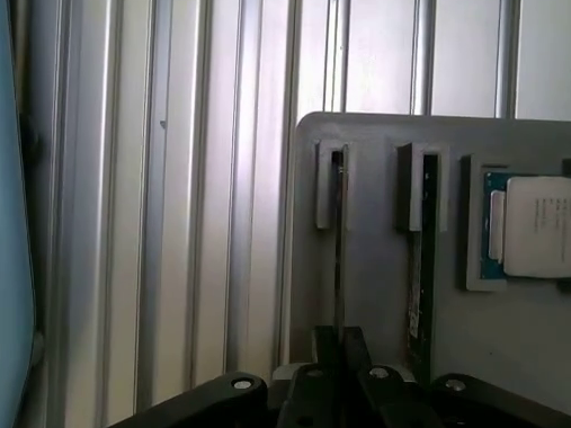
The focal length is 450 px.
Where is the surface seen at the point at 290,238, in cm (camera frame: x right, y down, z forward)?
(0.2, 1.1, 20.1)

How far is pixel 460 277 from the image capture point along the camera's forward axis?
0.193m

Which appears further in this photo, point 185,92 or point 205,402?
point 185,92

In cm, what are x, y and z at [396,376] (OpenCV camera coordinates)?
(2.7, 4.0, 10.8)

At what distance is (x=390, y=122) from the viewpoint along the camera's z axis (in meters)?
0.193

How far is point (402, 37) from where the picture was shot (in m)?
0.199

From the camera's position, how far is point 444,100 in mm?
199

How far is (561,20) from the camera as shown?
0.649 ft

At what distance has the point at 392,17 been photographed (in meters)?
0.199

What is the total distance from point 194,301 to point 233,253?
0.028m

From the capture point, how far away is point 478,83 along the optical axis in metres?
0.198

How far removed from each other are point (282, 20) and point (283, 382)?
15.8cm

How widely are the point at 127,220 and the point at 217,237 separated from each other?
1.63 inches

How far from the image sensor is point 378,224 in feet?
0.634

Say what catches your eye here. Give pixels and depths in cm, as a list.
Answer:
- edge-up ram (341,256): 18.9 cm

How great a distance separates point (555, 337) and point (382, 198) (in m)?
0.101

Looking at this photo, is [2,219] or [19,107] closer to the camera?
[2,219]

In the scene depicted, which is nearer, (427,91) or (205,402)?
(205,402)
